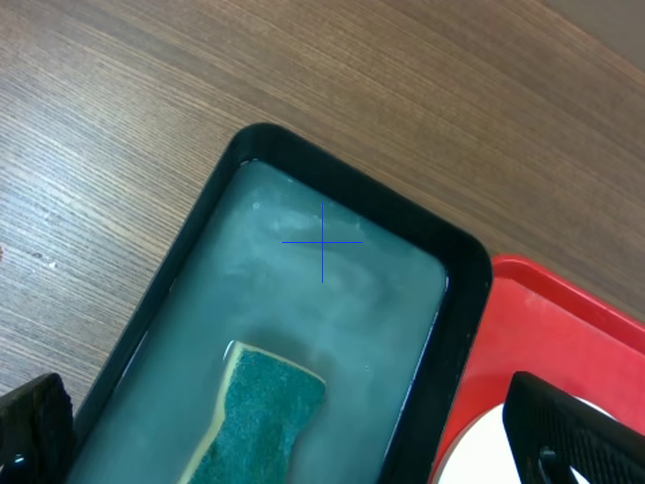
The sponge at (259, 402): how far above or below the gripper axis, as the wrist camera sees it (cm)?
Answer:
11.3 cm down
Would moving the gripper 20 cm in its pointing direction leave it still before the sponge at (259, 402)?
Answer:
No
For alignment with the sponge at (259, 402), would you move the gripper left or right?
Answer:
Left
